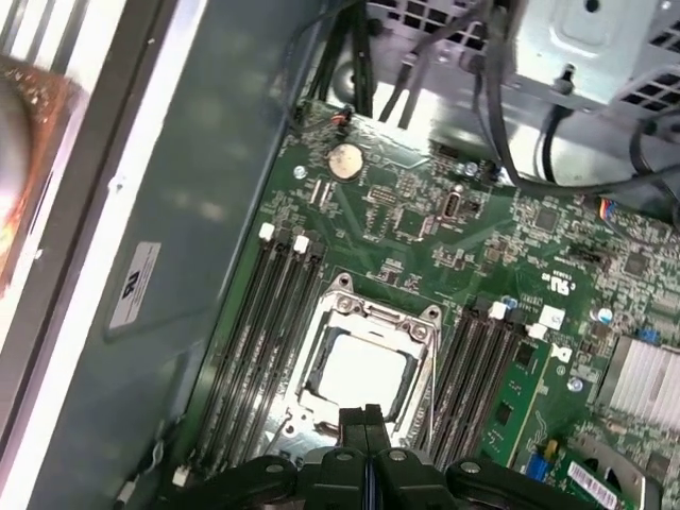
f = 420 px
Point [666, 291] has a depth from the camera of 9.6 in.
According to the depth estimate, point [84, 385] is 5.1 in from the camera.
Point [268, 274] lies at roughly 9.8 in from the camera.
